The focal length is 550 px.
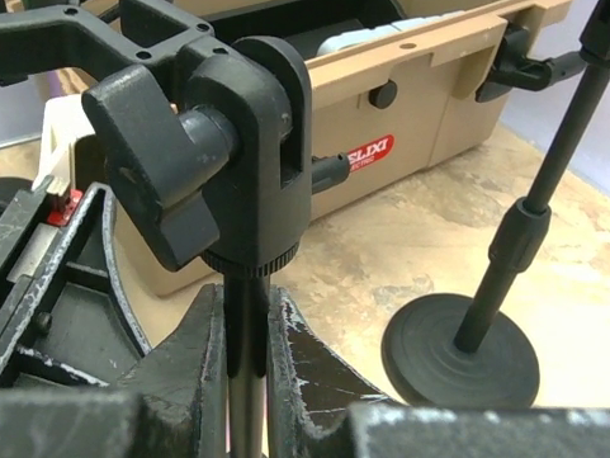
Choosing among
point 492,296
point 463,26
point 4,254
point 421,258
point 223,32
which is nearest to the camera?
point 4,254

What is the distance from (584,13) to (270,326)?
0.584 m

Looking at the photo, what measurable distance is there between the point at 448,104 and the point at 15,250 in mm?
415

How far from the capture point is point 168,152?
9.8 cm

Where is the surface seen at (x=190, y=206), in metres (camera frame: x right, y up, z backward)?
(-0.022, 0.004, -0.106)

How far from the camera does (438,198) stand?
0.552 metres

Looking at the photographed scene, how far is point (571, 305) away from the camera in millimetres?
465

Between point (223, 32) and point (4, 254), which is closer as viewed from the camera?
point (4, 254)

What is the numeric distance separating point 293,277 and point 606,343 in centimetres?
24.5

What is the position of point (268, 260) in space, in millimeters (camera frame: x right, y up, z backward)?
(-8, -7, -121)

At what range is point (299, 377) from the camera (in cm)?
9.1

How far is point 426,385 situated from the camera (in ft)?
1.248

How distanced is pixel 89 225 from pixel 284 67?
0.421ft

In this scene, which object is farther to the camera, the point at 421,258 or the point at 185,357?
the point at 421,258

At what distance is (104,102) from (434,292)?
0.401 m

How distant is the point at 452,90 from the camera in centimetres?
49.9

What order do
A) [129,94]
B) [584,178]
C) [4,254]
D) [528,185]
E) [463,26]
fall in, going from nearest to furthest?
[129,94], [4,254], [463,26], [528,185], [584,178]

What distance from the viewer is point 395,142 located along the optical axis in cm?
49.6

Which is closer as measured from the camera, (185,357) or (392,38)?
(185,357)

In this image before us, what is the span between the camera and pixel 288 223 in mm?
121

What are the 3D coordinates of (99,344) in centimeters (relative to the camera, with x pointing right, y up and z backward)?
(-7.1, -4.0, -18.3)

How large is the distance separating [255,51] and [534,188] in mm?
232

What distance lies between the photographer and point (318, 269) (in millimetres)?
468
